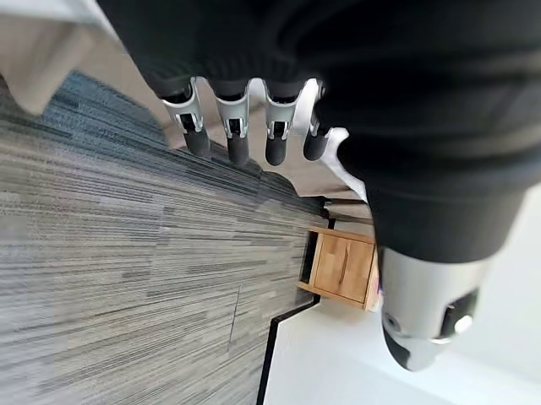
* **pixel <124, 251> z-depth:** 25.8 in
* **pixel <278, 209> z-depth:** 48.3 in
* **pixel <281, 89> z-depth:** 3.9 in
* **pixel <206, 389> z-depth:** 40.4 in
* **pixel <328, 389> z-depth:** 47.8 in
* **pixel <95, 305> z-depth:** 24.4 in
